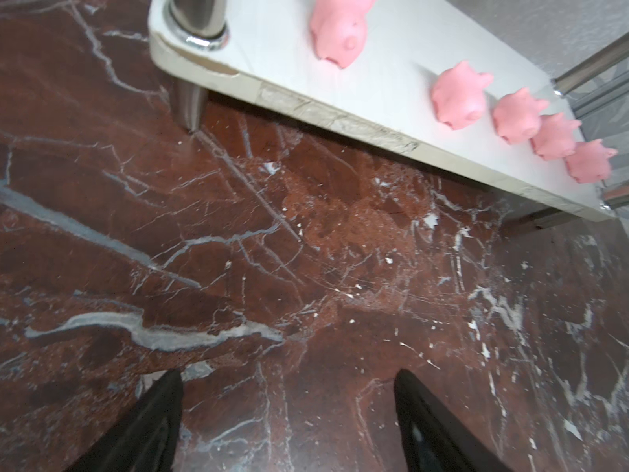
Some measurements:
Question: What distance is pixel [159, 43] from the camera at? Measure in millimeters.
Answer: 117 mm

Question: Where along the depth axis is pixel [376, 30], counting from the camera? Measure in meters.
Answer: 0.208 m

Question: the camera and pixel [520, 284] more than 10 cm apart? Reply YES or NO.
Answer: YES

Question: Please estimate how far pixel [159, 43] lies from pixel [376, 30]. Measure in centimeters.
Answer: 16.3 cm

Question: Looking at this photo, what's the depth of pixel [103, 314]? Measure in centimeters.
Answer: 12.6 cm

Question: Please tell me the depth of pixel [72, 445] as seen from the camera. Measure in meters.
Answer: 0.108 m

